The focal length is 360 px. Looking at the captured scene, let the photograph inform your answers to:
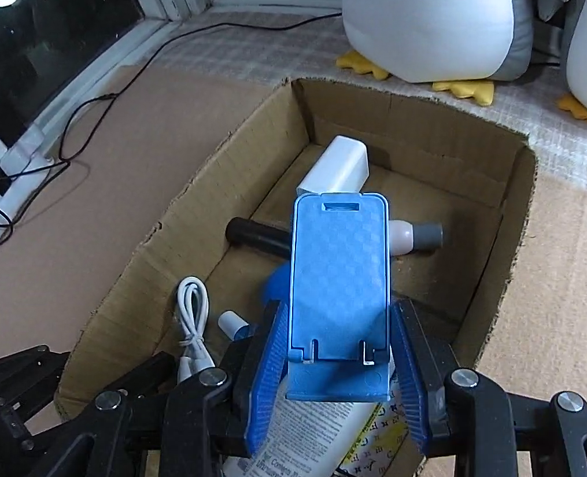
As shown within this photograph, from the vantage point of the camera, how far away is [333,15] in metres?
0.378

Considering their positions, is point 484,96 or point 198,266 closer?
point 198,266

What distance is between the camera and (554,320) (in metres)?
0.164

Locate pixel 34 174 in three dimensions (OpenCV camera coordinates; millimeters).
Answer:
(-328, -72, 357)

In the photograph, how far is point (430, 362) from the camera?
0.081 m

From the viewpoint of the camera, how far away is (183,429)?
0.209ft

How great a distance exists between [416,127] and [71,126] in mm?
451

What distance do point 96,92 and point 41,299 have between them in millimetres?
313

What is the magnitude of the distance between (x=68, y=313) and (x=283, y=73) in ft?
1.008

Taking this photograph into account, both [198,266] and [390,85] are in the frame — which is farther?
[390,85]

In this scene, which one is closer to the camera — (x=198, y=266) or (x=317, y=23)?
(x=198, y=266)

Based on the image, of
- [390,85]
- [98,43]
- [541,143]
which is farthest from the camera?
[98,43]

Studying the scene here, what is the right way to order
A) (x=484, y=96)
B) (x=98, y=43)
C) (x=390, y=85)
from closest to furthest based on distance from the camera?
1. (x=484, y=96)
2. (x=390, y=85)
3. (x=98, y=43)

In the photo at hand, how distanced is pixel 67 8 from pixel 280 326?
1.873 ft

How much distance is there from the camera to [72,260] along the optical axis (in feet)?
0.946

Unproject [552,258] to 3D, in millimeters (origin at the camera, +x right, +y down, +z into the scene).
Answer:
(161, 15, 181)

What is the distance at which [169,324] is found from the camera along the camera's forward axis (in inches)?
8.69

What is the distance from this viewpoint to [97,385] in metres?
0.181

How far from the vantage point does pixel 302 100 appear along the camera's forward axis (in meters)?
0.238

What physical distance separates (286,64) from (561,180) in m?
0.288

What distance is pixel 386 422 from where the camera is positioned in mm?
148

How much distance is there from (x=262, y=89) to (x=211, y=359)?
0.819 feet

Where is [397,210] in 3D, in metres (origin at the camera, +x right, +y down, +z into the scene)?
(0.065, -0.017, 0.220)
